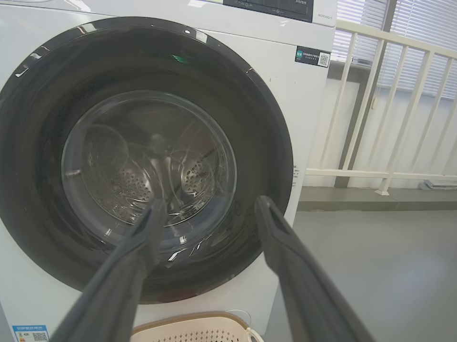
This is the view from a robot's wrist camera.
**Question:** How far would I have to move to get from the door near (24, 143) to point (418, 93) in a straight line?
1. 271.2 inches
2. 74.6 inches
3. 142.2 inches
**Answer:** 2

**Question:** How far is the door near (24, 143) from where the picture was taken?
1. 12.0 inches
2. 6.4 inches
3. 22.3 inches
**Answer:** 1

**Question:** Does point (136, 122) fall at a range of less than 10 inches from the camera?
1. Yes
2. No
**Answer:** 2

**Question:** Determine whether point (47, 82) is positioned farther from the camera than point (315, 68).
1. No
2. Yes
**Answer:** 1

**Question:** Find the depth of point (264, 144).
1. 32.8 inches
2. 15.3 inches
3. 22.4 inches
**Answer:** 2

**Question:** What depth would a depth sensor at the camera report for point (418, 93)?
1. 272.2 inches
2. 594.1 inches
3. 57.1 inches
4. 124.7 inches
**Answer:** 3

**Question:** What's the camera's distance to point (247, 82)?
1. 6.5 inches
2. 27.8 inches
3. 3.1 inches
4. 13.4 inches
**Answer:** 4

